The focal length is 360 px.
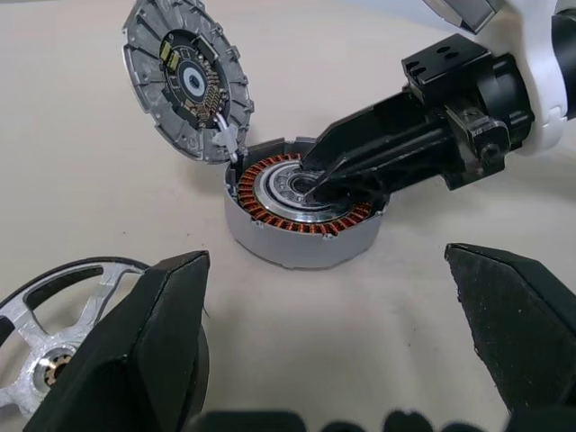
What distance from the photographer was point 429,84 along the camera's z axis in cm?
14.5

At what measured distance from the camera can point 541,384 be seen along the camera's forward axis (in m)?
0.066

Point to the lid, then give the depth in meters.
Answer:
(187, 79), 0.175 meters

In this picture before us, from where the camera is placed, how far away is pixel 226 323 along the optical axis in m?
0.144

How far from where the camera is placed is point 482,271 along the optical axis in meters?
0.085

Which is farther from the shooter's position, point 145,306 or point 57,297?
point 57,297

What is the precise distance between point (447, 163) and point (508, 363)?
101 millimetres

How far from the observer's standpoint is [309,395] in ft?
0.419

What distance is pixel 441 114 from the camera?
152mm

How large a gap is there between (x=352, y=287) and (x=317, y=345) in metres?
0.035

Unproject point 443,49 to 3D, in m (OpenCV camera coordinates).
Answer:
(0.070, -0.076, 0.158)

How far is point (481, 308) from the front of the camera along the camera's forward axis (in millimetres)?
86

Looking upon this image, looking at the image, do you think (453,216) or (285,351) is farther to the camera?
(453,216)

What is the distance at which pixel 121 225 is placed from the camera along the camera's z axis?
17.2 cm

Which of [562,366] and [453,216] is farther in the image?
[453,216]

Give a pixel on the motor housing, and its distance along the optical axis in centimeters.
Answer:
(302, 212), 17.1 centimeters

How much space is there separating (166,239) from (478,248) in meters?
0.133

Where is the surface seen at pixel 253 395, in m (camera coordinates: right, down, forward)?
(-0.012, 0.063, 0.126)

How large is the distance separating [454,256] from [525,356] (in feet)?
0.108
